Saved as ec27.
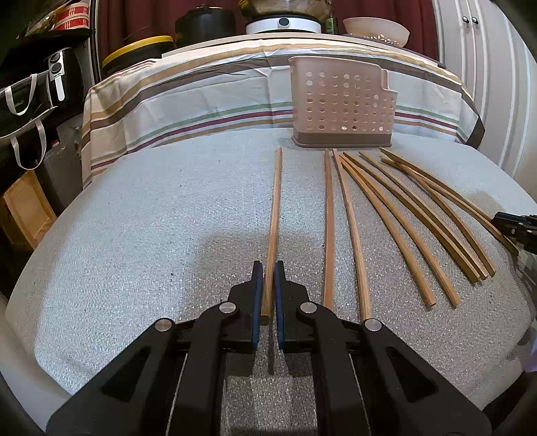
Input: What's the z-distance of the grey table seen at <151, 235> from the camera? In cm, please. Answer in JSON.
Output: {"value_cm": 16.8}
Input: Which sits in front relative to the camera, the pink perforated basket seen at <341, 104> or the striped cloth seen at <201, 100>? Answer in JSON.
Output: {"value": "pink perforated basket"}
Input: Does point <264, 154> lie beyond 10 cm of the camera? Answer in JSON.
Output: {"value": true}
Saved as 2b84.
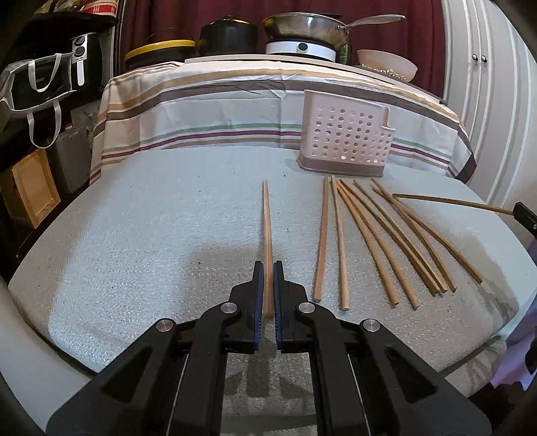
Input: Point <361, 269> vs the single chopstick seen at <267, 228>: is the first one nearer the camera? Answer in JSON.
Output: {"value": true}
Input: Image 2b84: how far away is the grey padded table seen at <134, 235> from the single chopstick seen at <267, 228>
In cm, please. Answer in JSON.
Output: {"value_cm": 15.2}
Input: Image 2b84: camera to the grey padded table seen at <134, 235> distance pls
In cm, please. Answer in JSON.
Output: {"value_cm": 19.8}
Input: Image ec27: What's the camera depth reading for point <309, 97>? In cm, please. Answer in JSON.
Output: {"value_cm": 25.9}
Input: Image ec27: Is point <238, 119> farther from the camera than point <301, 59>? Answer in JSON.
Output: {"value": true}
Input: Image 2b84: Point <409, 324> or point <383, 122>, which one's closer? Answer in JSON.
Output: {"value": "point <409, 324>"}
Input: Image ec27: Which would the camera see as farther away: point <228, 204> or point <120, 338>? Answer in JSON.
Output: {"value": "point <228, 204>"}
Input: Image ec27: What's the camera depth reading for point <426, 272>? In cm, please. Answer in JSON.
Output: {"value_cm": 11.7}
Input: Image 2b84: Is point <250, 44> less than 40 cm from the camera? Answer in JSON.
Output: {"value": false}
